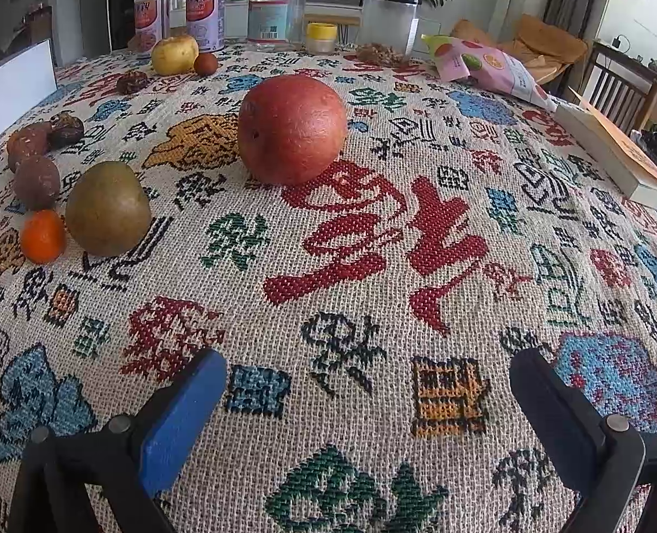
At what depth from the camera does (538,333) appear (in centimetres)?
13.9

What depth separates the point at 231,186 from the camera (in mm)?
201

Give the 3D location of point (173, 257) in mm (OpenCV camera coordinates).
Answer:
(-79, -4, 159)

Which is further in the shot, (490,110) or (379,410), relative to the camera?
(490,110)

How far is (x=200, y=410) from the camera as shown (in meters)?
0.090

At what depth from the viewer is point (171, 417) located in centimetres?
7.4

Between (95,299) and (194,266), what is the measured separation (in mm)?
57

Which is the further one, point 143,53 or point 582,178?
point 143,53

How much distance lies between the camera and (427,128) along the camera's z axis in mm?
274

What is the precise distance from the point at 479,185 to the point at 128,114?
0.340 metres

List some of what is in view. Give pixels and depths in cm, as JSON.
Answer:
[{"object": "pear", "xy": [108, 210], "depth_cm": 13.2}]

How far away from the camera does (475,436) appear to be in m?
0.108

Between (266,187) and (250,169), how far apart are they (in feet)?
0.065

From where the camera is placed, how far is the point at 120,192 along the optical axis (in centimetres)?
13.5

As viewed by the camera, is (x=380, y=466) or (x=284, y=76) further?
(x=284, y=76)

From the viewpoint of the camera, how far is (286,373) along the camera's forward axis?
125 mm

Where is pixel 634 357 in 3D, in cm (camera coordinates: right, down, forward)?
(16.9, 5.4, 12.4)

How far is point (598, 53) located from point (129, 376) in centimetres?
254.6
